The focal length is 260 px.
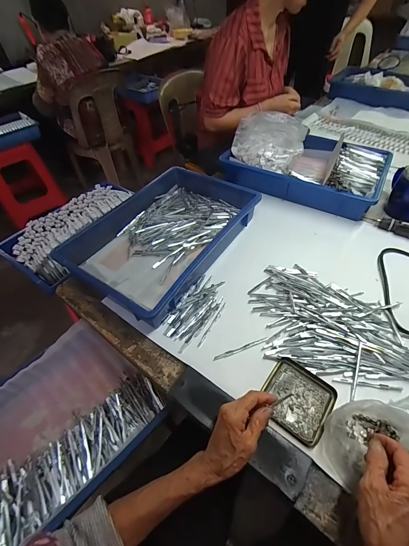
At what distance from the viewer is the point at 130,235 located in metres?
0.668

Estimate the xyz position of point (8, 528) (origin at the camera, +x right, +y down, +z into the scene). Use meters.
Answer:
(-0.333, 0.432, 0.446)

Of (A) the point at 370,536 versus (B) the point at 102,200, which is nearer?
(A) the point at 370,536

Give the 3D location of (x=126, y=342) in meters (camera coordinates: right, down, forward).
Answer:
(-0.146, 0.129, 0.486)

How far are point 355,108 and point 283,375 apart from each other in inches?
54.34

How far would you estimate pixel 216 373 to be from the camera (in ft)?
1.422

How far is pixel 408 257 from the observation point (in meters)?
0.590

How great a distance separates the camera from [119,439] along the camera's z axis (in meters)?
0.520

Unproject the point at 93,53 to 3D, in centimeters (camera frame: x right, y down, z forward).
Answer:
(-64.9, -128.6, 150.3)

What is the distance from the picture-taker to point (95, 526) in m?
0.299

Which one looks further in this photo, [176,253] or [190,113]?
[190,113]

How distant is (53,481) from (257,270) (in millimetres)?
570

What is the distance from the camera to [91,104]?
1.537 meters

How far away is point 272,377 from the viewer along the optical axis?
0.432 m

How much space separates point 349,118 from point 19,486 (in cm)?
157.7

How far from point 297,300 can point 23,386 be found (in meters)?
0.624

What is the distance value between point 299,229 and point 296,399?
424 millimetres

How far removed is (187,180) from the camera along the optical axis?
0.759m

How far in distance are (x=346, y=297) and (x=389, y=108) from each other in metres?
1.224

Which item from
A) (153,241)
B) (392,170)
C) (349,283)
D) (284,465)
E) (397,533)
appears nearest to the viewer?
(397,533)

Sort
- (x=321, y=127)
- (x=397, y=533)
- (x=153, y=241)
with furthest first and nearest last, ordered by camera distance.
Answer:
(x=321, y=127) > (x=153, y=241) > (x=397, y=533)

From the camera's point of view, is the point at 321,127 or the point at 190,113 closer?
the point at 321,127

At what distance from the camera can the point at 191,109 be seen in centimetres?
139.7
